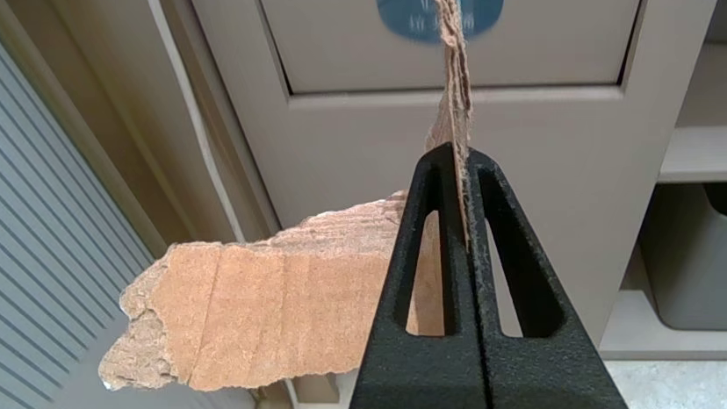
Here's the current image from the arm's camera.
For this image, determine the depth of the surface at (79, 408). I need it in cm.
47.7 cm
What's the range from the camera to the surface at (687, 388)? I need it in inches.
33.7 in
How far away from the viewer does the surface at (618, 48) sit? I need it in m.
0.460 m
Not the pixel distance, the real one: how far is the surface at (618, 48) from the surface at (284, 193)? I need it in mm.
364 mm
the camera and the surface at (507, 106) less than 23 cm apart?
no
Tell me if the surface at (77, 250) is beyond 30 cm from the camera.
yes
